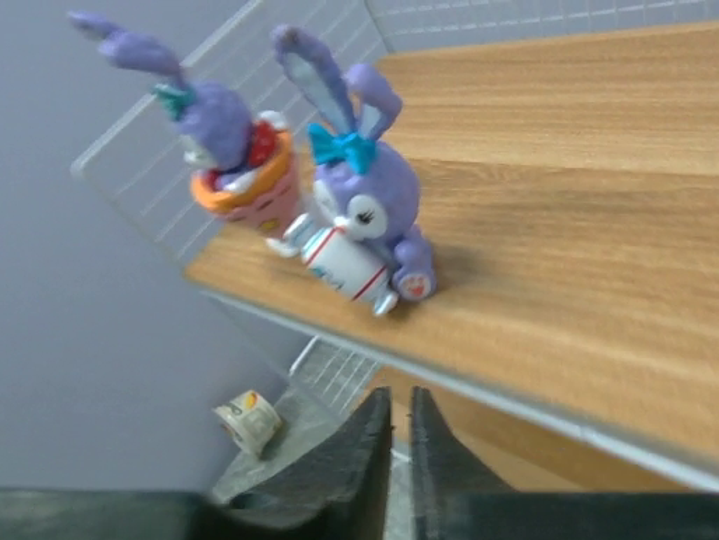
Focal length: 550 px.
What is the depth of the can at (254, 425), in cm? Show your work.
Real size ~ 7.5 cm
Edge pixels: (233, 399), (268, 443)
Size in pixels = sqrt((268 - 233)**2 + (443 - 399)**2) = 56 px
Distance from the camera = focal length * real size / size in pixels = 550 * 7.5 / 56 = 73.7 cm
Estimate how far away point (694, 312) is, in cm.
15.0
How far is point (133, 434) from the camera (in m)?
0.694
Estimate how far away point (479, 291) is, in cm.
18.8
